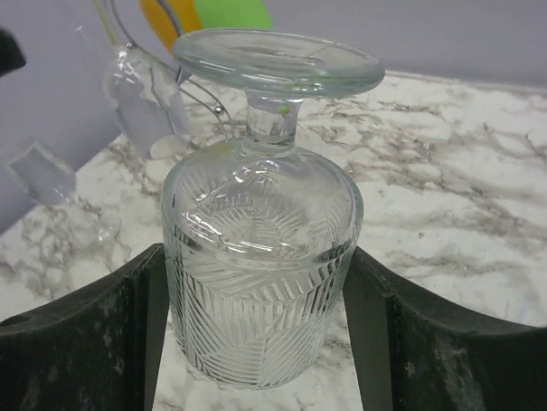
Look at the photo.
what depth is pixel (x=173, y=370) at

38.6 cm

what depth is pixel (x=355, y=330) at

12.1 cm

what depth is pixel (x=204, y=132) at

67.3 cm

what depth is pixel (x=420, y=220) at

41.9 cm

